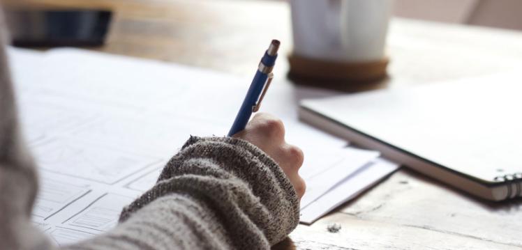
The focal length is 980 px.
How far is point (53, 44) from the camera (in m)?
1.214
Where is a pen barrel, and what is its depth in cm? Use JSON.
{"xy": [248, 103], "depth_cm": 70.6}
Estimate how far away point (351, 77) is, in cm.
104.0
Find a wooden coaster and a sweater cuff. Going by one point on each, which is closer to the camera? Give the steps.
Wooden coaster: pixel (336, 69), depth: about 103.5 cm
Sweater cuff: pixel (230, 185), depth: about 62.0 cm
Comparison: 62.0 < 103.5
Answer: sweater cuff
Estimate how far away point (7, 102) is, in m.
0.507
